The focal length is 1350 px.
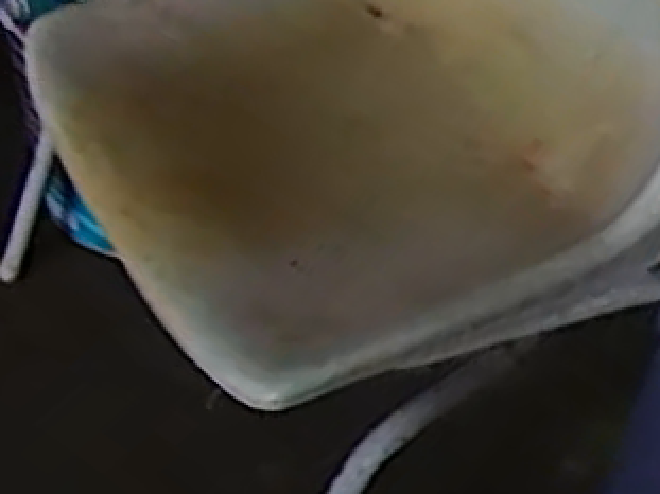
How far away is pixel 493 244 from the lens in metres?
1.027

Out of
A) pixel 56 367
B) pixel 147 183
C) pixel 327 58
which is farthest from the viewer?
pixel 56 367

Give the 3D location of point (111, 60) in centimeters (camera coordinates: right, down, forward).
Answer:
(-17.4, -14.9, 106.6)

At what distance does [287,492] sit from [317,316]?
0.314 meters

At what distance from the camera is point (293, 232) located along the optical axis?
1027mm

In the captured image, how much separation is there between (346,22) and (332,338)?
34.6 cm

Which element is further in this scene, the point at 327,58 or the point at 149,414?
the point at 149,414

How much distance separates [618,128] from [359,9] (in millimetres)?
253

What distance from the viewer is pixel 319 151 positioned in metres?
1.084

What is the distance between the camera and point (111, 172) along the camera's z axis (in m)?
1.016

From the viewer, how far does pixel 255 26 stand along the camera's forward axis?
3.710 ft

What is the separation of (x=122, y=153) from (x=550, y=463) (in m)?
0.495

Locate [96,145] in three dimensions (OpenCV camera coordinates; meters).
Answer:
(-0.179, -0.078, 1.024)

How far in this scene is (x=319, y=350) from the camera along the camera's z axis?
91.1 cm

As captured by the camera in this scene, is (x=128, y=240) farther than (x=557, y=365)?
No

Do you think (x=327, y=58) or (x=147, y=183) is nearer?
(x=147, y=183)

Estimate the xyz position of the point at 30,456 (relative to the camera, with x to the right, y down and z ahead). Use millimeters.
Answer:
(-287, 202, 1277)

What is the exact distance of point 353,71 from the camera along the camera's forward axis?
113.4 centimetres

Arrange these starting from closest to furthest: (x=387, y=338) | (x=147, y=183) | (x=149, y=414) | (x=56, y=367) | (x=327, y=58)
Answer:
(x=387, y=338)
(x=147, y=183)
(x=327, y=58)
(x=149, y=414)
(x=56, y=367)

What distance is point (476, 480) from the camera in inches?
47.21

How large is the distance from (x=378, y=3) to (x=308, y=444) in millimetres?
401

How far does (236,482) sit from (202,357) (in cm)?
34.0

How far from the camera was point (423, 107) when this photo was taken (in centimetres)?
111.2
